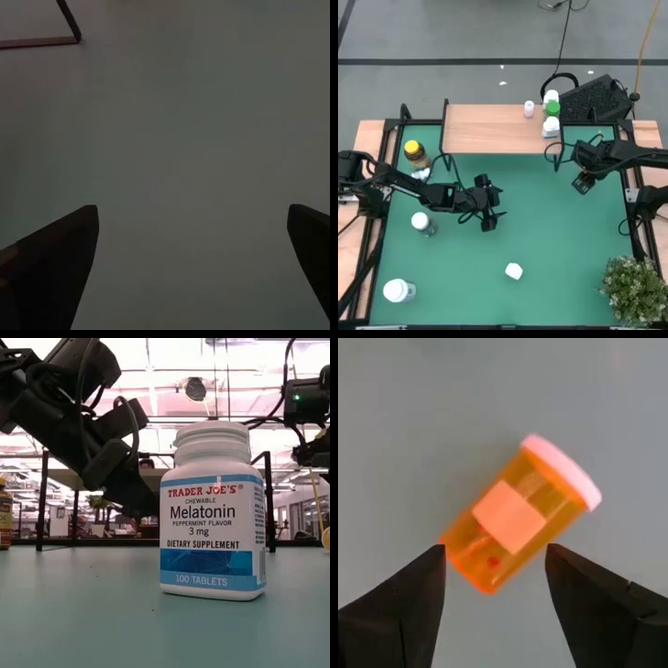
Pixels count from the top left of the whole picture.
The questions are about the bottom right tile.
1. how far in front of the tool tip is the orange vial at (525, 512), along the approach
19 millimeters.
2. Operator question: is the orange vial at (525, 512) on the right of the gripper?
Yes.
